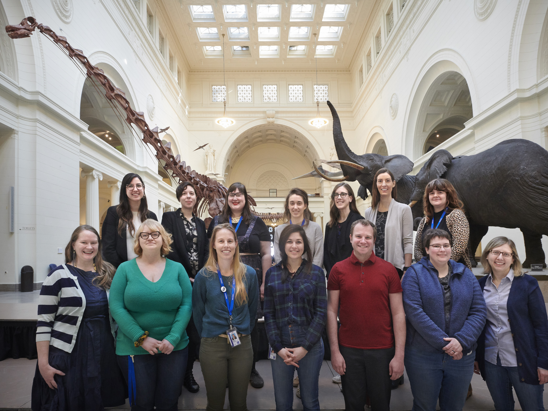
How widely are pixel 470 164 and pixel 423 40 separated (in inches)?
443

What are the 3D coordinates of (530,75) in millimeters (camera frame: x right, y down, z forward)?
(6580, -3338, 8751)

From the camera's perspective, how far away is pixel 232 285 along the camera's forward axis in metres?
2.69

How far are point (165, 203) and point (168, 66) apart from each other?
820 cm

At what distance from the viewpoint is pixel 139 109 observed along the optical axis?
1645 cm

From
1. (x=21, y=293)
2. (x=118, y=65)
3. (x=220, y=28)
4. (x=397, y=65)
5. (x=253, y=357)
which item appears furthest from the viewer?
(x=220, y=28)

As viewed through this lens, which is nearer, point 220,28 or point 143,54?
point 143,54

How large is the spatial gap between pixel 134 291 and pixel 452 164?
17.7ft

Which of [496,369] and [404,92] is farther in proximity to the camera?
[404,92]

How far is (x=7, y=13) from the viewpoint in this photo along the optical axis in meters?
8.80

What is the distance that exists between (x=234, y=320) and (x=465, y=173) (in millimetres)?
4631

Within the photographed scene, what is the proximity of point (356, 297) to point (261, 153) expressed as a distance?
99.7 feet

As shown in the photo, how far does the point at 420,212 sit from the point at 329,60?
2194cm

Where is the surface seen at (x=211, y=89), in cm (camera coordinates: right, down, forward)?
(-464, -862, 2615)

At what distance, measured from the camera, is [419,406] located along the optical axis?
8.21 feet

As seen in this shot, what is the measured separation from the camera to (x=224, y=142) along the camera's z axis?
25395mm

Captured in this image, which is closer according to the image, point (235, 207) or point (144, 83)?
point (235, 207)

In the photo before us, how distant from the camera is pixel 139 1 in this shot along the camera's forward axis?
1743 centimetres

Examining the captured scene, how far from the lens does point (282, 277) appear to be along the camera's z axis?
263 cm

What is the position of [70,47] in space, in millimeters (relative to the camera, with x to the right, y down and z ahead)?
(-3312, -2578, 5806)

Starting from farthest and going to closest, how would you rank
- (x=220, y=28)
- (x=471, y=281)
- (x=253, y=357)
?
(x=220, y=28) → (x=253, y=357) → (x=471, y=281)

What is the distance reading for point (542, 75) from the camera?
8.62 meters

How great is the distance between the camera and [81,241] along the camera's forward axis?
2741mm
